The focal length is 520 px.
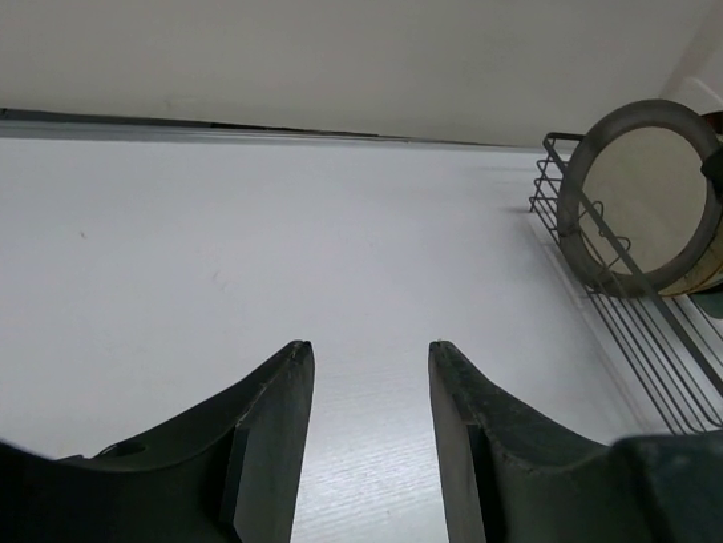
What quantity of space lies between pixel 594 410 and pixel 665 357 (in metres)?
0.145

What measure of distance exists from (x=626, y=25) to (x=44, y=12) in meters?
0.755

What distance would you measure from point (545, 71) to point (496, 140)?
12.8cm

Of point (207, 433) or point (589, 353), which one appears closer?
point (207, 433)

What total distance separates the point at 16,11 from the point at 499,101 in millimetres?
617

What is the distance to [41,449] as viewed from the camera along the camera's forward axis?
0.374 metres

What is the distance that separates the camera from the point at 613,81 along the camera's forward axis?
82.9 centimetres

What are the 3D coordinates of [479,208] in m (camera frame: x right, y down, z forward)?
(0.158, -0.084, 0.694)

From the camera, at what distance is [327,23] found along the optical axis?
651mm

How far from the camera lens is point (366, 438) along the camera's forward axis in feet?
1.424

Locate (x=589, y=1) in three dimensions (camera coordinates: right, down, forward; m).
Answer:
(0.317, -0.374, 0.716)

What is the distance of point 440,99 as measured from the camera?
0.773 metres

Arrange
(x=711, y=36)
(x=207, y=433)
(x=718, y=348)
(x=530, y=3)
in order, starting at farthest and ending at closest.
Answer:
(x=711, y=36) > (x=530, y=3) > (x=718, y=348) > (x=207, y=433)

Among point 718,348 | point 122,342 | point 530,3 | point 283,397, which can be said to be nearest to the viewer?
point 283,397

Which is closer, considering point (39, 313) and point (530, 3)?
point (39, 313)

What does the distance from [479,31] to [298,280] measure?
43.9 cm

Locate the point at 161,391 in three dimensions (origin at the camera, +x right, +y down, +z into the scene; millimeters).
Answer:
(-161, 97, 423)

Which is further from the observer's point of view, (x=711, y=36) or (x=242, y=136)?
(x=711, y=36)

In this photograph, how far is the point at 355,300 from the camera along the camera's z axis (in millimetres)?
536

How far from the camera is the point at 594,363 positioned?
55.1cm

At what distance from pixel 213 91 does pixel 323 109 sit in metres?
0.148

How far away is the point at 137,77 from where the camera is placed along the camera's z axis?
2.106 feet

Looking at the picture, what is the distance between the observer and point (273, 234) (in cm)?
56.9
